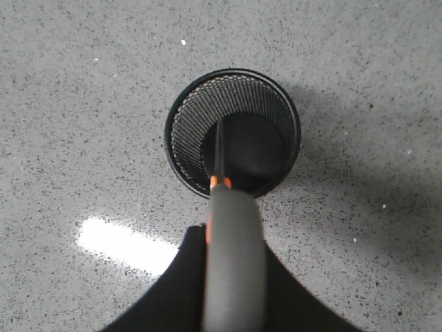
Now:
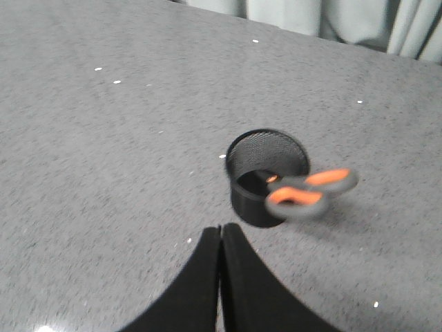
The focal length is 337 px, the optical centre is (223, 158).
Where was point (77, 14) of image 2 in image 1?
out of view
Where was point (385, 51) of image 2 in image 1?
out of view
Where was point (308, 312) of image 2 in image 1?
on the gripper
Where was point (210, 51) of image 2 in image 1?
out of view
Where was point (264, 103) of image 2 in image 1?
out of view
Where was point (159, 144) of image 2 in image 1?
[96, 78]
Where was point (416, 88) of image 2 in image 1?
out of view
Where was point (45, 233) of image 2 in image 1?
out of view
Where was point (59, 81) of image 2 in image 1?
out of view
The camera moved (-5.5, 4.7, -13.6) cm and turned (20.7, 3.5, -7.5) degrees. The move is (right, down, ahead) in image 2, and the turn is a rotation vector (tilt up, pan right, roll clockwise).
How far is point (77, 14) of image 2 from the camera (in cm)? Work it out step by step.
In image 1: out of view, so can't triangulate
Estimated depth ≈ 64.3 cm
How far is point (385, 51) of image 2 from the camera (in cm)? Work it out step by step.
In image 1: out of view, so can't triangulate
Estimated depth ≈ 57.8 cm
